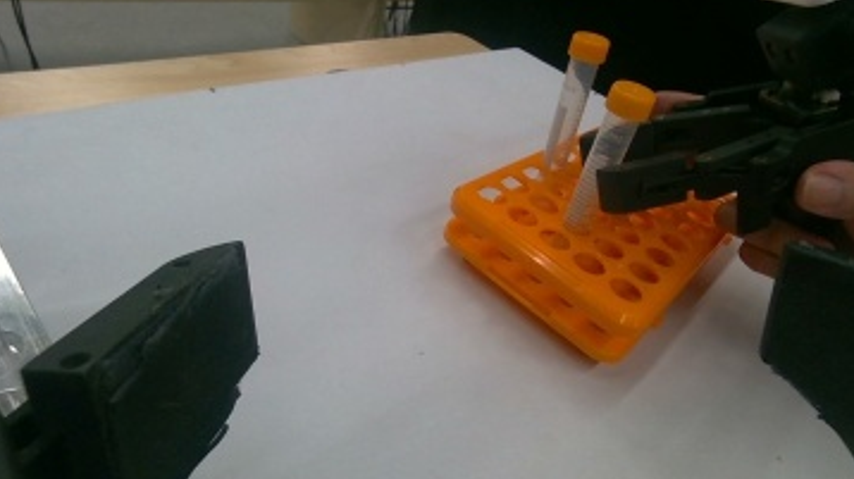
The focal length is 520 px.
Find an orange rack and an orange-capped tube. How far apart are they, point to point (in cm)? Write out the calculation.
Orange rack: at (599, 280), depth: about 26.0 cm
Orange-capped tube: at (588, 44), depth: about 28.6 cm
Offset across the image: about 12.9 cm
Depth offset = 28.6 - 26.0 = 2.6 cm
Distance = sqrt(offset across the image^2 + depth offset^2) = sqrt(12.9^2 + 2.6^2) = 13.2 cm
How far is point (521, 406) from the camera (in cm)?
25.1
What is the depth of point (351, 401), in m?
0.231
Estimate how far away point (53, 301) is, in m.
0.232
